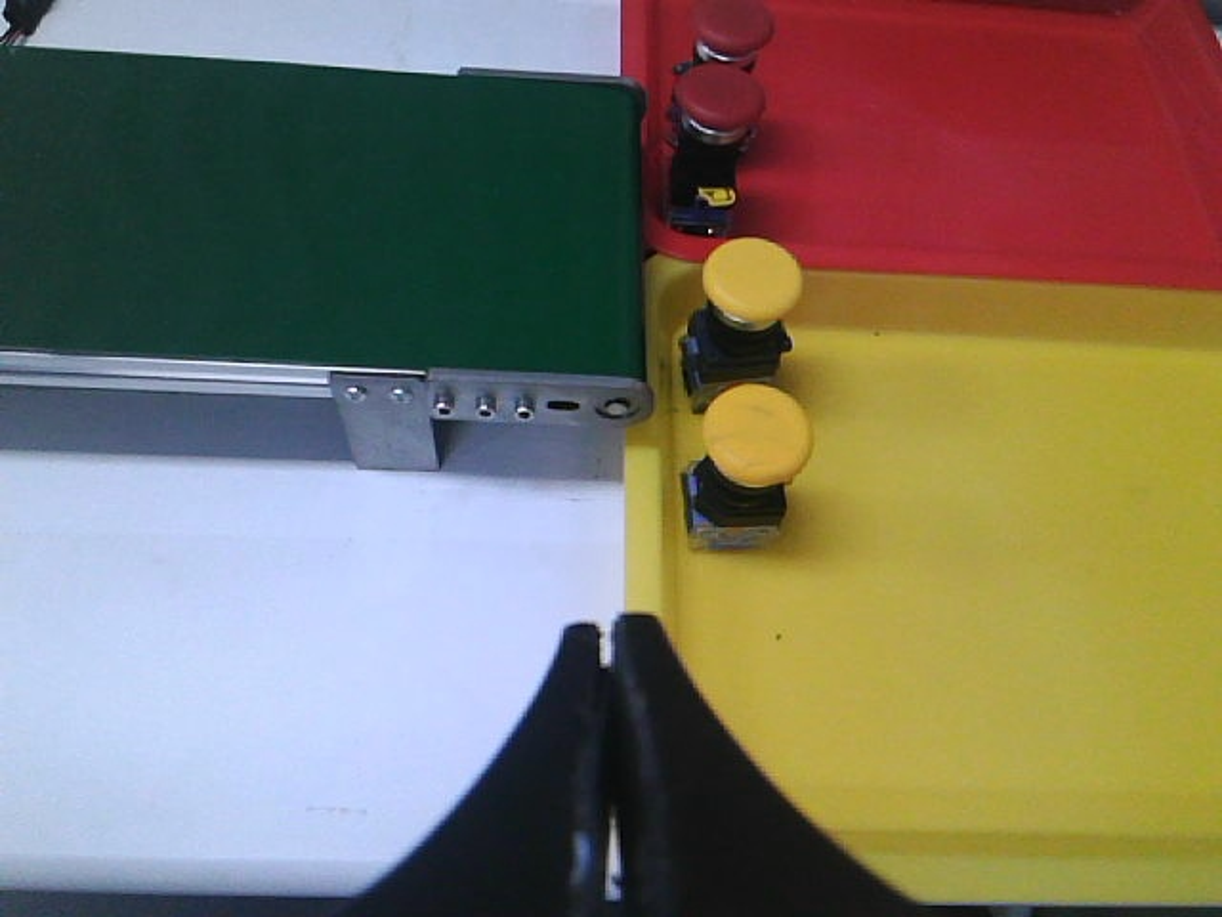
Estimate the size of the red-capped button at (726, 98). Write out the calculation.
Physical size ≈ 3.8 cm
Opposite edges: (674, 88), (764, 106)
Size in pixels = √((764 − 674)² + (106 − 88)²) = 92 px
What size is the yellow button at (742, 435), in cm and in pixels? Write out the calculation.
Physical size ≈ 3.7 cm
Opposite edges: (703, 435), (812, 435)
Size in pixels = 812 − 703 = 109 px
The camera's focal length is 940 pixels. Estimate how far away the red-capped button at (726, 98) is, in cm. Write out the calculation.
Depth = focal length × physical size ÷ size in pixels = 940 × 3.8 ÷ 92 = 38.8 cm
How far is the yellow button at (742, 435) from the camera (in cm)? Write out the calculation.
Depth = focal length × physical size ÷ size in pixels = 940 × 3.7 ÷ 109 = 31.9 cm
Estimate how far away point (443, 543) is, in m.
0.37
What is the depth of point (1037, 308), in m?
0.43
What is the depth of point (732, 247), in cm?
35.7
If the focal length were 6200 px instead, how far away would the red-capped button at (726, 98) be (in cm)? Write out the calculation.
Depth = focal length × physical size ÷ size in pixels = 6200 × 3.8 ÷ 92 = 256.1 cm
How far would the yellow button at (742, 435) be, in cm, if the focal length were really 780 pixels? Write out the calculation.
Depth = focal length × physical size ÷ size in pixels = 780 × 3.7 ÷ 109 = 26.5 cm
